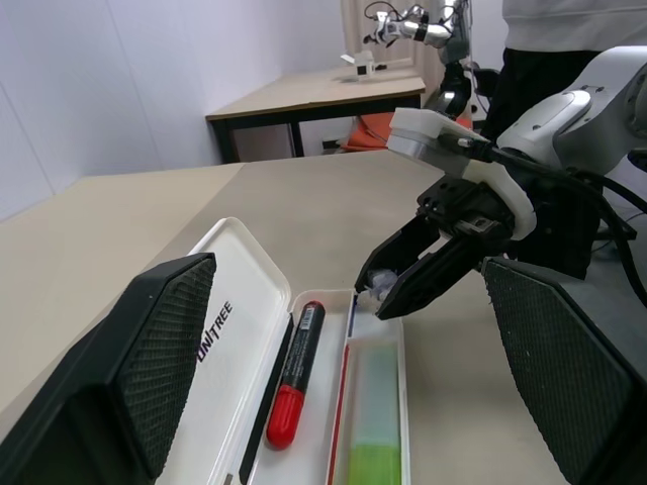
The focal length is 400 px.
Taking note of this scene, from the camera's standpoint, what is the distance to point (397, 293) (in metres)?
0.247

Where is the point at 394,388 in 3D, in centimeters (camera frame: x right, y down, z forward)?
(4.2, 8.5, 23.3)

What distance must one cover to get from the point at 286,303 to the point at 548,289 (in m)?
0.252

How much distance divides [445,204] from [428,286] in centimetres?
5.2

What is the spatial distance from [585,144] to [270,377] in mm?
246

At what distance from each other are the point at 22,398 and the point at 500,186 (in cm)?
34.5

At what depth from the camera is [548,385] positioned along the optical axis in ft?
0.241

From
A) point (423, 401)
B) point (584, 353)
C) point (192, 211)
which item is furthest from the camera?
point (192, 211)

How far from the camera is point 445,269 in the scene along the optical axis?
9.37 inches

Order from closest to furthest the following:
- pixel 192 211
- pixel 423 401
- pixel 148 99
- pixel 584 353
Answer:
pixel 584 353, pixel 423 401, pixel 192 211, pixel 148 99

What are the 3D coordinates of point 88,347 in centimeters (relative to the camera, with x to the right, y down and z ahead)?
(-3.6, 1.6, 6.0)

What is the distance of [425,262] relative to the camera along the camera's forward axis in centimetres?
24.2

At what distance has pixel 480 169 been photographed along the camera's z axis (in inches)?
9.40

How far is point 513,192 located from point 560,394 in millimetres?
183

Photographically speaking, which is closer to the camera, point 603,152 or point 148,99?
point 603,152

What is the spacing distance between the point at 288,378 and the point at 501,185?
0.567ft

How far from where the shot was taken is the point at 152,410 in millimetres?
66

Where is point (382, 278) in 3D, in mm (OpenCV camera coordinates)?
(42, 24, 283)

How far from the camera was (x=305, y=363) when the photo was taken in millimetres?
256

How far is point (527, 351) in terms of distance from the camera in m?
0.081

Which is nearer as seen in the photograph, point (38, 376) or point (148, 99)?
point (38, 376)

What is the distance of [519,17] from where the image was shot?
844 millimetres

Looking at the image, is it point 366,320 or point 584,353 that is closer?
point 584,353
